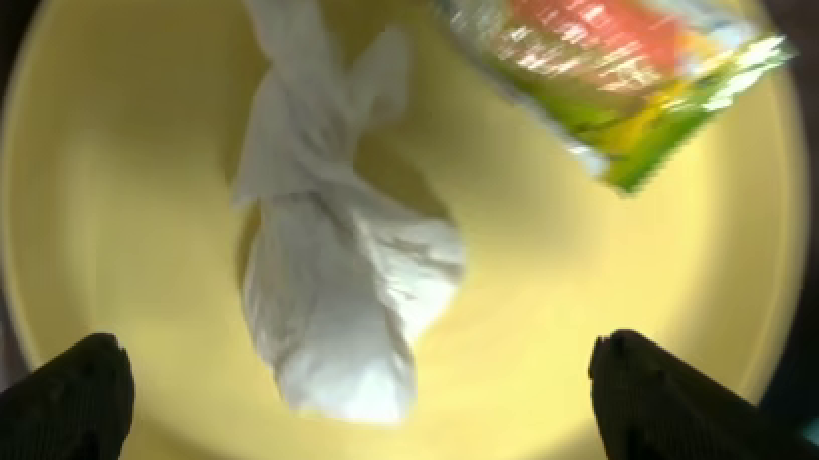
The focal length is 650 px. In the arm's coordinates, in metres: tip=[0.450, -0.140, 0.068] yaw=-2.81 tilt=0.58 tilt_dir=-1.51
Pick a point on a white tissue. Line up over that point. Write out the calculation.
White tissue: at (356, 268)
Going straight down, the gripper lands at: (311, 306)
Offset right in the image ≈ 0.011 m
Offset up in the image ≈ 0.008 m
Image right, in the arm's axes = (cos(yaw), sin(yaw)) = (cos(-2.81), sin(-2.81)) = (-0.946, -0.326)
Image up, in the arm's axes = (-sin(yaw), cos(yaw)) = (0.326, -0.946)
Move = offset right × image right + offset up × image up = 0.011 × (-0.946, -0.326) + 0.008 × (0.326, -0.946) = (-0.008, -0.011) m
Goal = tip + move = (0.450, -0.140) + (-0.008, -0.011) = (0.442, -0.151) m
Distance to move = √((-0.008)² + (-0.011)²) = 0.014 m
Lined up to begin with (within 0.02 m)? 0.014 < 0.02, so yes
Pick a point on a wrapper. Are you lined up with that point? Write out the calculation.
Wrapper: at (619, 53)
Going straight down, the gripper lands at: (311, 306)
Offset right in the image ≈ 0.074 m
Offset up in the image ≈ 0.061 m
Image right, in the arm's axes = (cos(yaw), sin(yaw)) = (cos(-2.81), sin(-2.81)) = (-0.946, -0.326)
Image up, in the arm's axes = (-sin(yaw), cos(yaw)) = (0.326, -0.946)
Move = offset right × image right + offset up × image up = 0.074 × (-0.946, -0.326) + 0.061 × (0.326, -0.946) = (-0.050, -0.082) m
Goal = tip + move = (0.450, -0.140) + (-0.050, -0.082) = (0.400, -0.222) m
Distance to move = √((-0.050)² + (-0.082)²) = 0.096 m
Lined up (within 0.02 m)? 0.096 ≥ 0.02, so no
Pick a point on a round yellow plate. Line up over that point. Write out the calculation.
Round yellow plate: at (671, 264)
Going straight down, the gripper lands at: (311, 306)
Offset right in the image ≈ 0.095 m
Offset up in the image ≈ 0.009 m
Image right, in the arm's axes = (cos(yaw), sin(yaw)) = (cos(-2.81), sin(-2.81)) = (-0.946, -0.326)
Image up, in the arm's axes = (-sin(yaw), cos(yaw)) = (0.326, -0.946)
Move = offset right × image right + offset up × image up = 0.095 × (-0.946, -0.326) + 0.009 × (0.326, -0.946) = (-0.087, -0.039) m
Goal = tip + move = (0.450, -0.140) + (-0.087, -0.039) = (0.363, -0.179) m
Distance to move = √((-0.087)² + (-0.039)²) = 0.095 m
Lined up to begin with (within 0.02 m)? 0.095 ≥ 0.02, so no
